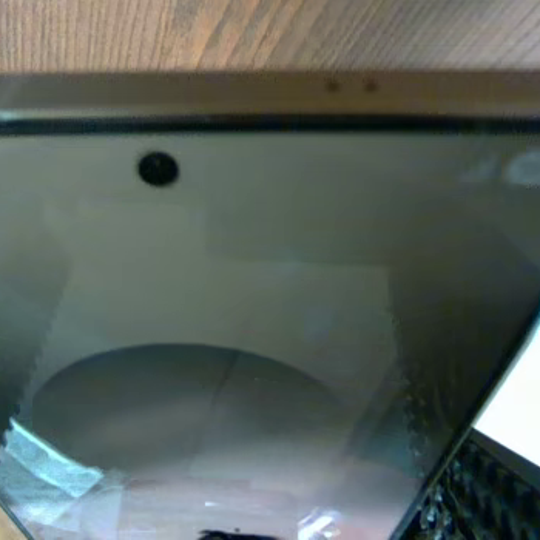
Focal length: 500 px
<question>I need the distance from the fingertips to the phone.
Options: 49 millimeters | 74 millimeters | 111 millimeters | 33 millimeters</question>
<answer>49 millimeters</answer>
